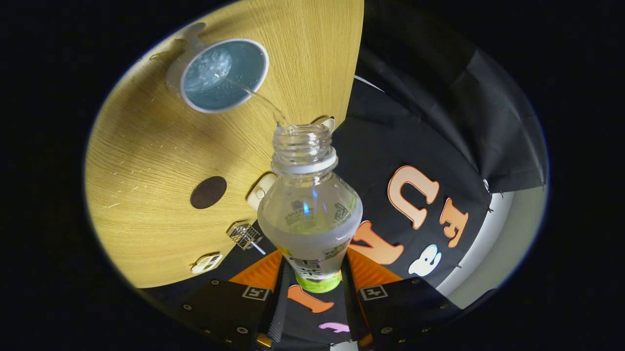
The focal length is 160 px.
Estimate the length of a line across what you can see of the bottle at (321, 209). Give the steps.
Real size ≈ 5.5 cm
Endpoints: (263, 196), (361, 219)
Size in the image = √((361 − 263)² + (219 − 196)²) = 101 px
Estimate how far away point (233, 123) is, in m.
0.225
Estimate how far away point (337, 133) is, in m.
0.801
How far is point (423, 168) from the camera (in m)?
0.751
